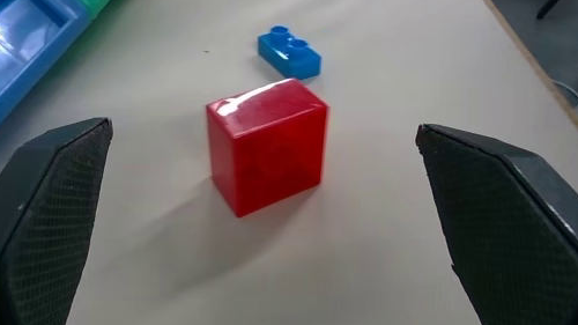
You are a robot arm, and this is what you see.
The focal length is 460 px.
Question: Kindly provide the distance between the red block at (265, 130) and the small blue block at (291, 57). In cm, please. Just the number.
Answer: 8.6

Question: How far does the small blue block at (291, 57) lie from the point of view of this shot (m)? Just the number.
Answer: 0.210

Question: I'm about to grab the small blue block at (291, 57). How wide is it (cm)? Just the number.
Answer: 1.9

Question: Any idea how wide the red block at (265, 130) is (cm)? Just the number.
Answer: 3.8

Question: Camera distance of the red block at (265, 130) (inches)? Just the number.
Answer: 5.2

